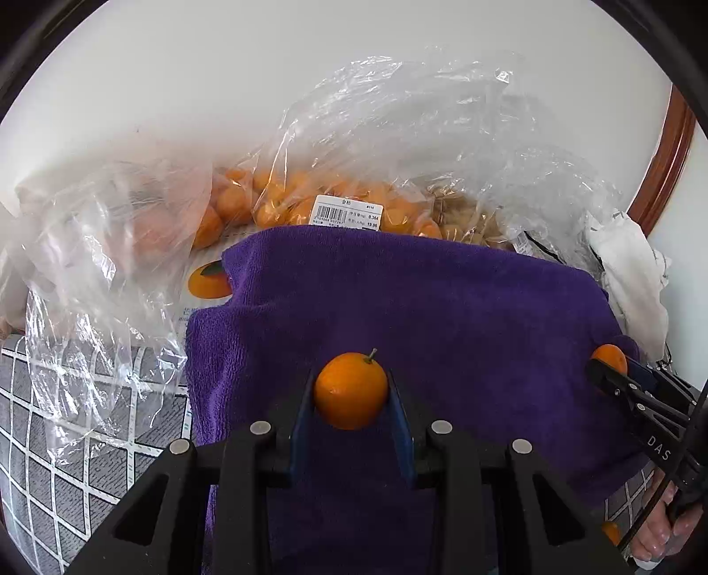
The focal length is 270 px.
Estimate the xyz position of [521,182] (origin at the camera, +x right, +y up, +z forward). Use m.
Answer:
(0.190, 0.137, 0.235)

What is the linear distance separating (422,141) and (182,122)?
0.254 m

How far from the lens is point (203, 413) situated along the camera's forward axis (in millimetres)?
110

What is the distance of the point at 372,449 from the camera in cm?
12.8

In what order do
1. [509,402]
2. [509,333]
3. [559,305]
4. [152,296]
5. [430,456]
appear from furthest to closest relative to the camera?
1. [559,305]
2. [509,333]
3. [509,402]
4. [152,296]
5. [430,456]

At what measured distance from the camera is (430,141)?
0.223 meters

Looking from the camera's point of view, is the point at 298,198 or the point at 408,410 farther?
the point at 298,198

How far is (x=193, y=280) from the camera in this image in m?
0.186

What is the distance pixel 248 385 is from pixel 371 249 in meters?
0.118

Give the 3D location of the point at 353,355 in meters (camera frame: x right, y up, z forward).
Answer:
(0.002, -0.019, 0.108)

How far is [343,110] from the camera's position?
0.194 m

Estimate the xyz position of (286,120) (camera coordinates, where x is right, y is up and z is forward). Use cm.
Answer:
(-5.5, 16.1, 19.1)

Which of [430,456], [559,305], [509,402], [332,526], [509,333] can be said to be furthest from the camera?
[559,305]

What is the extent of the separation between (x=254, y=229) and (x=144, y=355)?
0.470 ft

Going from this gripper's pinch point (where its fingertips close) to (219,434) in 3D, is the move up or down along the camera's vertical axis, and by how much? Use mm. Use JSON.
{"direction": "down", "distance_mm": 18}

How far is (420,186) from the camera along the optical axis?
0.793 feet

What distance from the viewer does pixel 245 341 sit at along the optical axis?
0.121 meters

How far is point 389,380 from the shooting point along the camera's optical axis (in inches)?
4.08

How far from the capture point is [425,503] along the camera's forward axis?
0.366ft

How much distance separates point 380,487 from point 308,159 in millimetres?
245

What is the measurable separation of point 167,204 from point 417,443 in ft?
0.702

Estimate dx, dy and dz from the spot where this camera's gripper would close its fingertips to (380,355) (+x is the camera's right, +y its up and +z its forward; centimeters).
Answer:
(1.9, 0.5, 3.3)

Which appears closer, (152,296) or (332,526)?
(332,526)

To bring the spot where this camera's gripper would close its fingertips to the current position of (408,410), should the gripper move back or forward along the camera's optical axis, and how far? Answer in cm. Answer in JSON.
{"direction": "back", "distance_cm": 4.8}

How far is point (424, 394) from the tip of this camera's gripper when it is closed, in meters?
0.052

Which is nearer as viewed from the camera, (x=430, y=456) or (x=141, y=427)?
(x=430, y=456)

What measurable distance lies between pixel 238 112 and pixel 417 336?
0.897 ft
